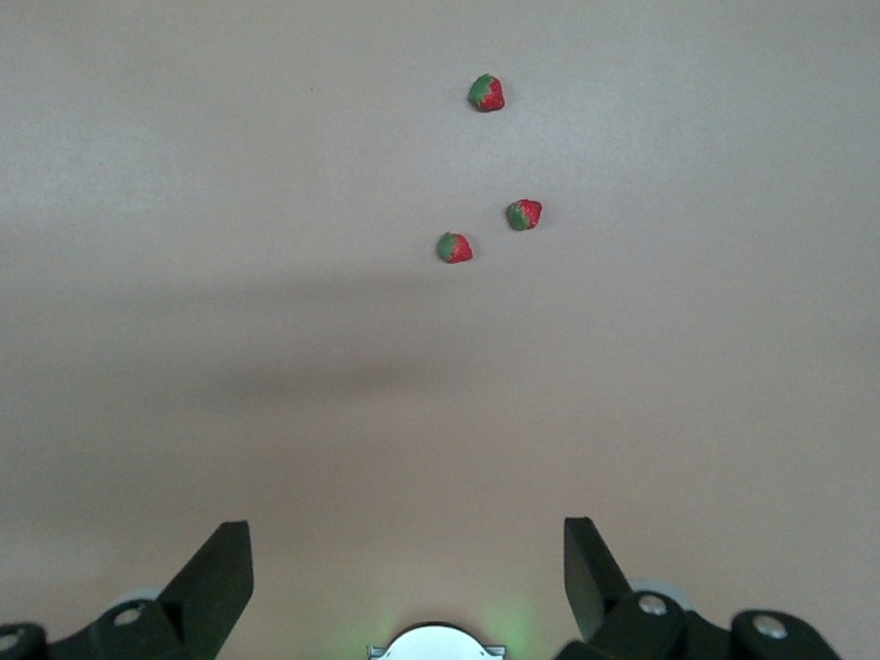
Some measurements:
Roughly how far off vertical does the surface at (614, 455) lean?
About 90 degrees.
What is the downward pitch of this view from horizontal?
About 76 degrees.
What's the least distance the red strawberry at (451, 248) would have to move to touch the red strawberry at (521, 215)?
About 4.9 cm.
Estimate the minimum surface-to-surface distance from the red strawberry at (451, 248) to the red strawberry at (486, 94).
About 12.6 cm.
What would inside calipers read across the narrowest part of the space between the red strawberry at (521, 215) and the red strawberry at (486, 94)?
About 9.3 cm.
